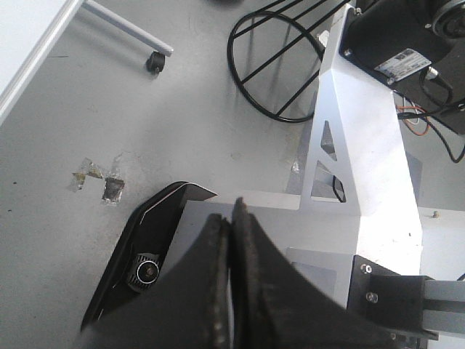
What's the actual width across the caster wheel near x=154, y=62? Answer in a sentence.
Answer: A gripper closing on the caster wheel near x=154, y=62 needs an opening of about 5.1 cm.
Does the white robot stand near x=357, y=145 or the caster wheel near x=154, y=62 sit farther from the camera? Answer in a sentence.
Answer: Of the white robot stand near x=357, y=145 and the caster wheel near x=154, y=62, the more remote from the camera is the caster wheel.
